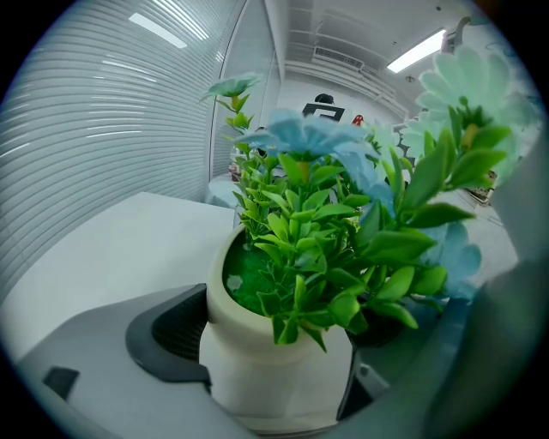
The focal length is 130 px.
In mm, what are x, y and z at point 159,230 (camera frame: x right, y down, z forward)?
(-211, 18, 190)

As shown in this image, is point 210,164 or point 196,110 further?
point 210,164

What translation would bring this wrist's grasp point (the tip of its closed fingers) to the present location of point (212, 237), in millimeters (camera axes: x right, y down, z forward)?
(-115, -23, 98)

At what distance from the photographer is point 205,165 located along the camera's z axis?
73.4 cm

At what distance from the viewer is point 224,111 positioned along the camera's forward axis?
694mm

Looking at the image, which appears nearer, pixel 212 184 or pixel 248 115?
pixel 212 184

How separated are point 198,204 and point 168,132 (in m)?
0.422

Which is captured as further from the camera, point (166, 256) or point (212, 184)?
point (212, 184)

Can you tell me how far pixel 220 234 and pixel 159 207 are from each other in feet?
0.624

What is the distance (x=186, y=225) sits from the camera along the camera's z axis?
0.724 feet

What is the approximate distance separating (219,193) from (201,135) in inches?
16.00

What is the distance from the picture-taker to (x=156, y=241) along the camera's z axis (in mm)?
166

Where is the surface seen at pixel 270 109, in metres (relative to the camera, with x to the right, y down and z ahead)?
(-0.073, -1.892, 1.800)

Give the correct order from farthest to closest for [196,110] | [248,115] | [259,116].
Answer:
[259,116] > [248,115] > [196,110]

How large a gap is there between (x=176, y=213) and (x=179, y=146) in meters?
0.466

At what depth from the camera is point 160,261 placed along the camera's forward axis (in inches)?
5.49

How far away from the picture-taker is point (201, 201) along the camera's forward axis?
792 mm

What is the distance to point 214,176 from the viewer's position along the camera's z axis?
843 millimetres

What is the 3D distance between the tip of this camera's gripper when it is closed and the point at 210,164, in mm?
888

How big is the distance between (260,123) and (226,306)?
2046mm

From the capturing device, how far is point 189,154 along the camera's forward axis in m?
0.560

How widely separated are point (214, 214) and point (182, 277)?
0.166m

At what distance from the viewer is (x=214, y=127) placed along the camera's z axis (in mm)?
653

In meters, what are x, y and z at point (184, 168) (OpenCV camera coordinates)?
(-0.464, -0.269, 0.563)

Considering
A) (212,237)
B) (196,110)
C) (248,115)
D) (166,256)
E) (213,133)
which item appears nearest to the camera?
(166,256)
